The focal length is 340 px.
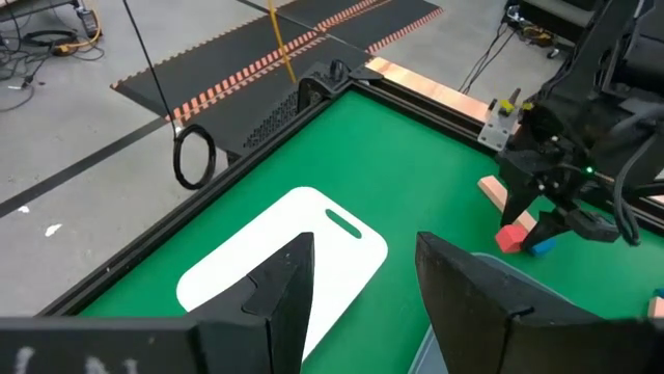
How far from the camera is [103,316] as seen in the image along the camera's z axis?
14.39 inches

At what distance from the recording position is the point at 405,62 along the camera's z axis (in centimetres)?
255.1

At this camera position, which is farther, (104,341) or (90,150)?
(90,150)

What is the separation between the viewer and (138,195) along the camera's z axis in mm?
1485

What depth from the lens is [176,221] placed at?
1.429 feet

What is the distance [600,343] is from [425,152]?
0.60 meters

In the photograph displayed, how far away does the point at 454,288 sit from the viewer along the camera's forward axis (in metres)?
0.08

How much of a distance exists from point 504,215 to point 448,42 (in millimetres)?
2831

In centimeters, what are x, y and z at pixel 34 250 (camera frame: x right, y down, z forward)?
(-114.2, 23.1, 126.4)

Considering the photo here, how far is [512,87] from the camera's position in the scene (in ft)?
8.28

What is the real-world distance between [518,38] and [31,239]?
3.81 m

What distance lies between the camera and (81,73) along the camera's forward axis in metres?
2.00

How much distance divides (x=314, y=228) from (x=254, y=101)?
5.705 feet

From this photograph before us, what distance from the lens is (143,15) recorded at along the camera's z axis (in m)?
2.54

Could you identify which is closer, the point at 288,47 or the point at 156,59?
the point at 156,59

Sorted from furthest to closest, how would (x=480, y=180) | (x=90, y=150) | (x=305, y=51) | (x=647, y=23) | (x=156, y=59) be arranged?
(x=305, y=51) > (x=156, y=59) > (x=90, y=150) > (x=480, y=180) > (x=647, y=23)

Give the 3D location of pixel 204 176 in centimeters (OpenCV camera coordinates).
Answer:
(-60.4, -6.5, 156.0)
